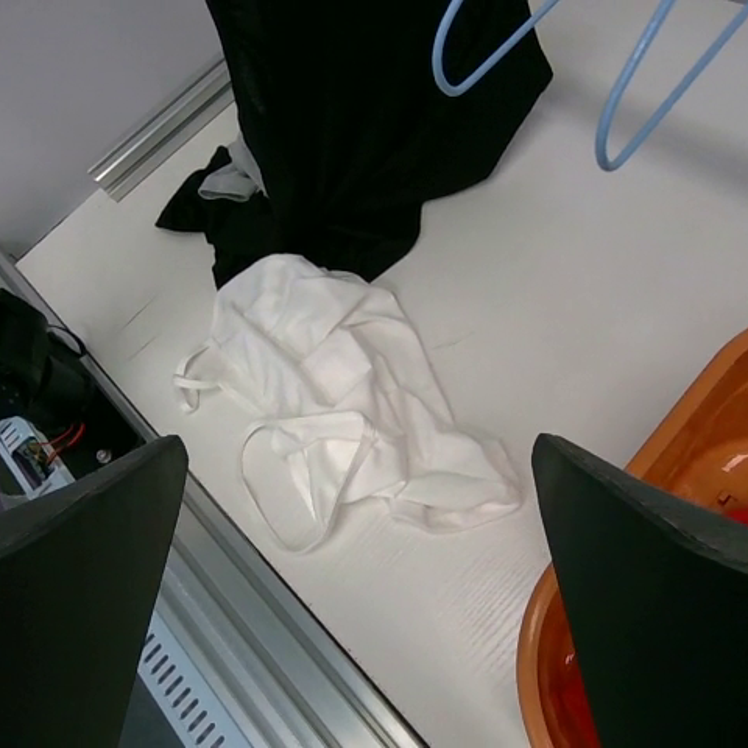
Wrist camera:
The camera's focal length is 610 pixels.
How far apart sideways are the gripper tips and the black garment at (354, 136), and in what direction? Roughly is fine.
5 mm to the left
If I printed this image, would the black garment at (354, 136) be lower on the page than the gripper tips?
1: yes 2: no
2
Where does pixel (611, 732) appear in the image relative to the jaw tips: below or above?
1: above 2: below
2
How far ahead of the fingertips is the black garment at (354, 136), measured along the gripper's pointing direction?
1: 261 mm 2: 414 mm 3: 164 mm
2
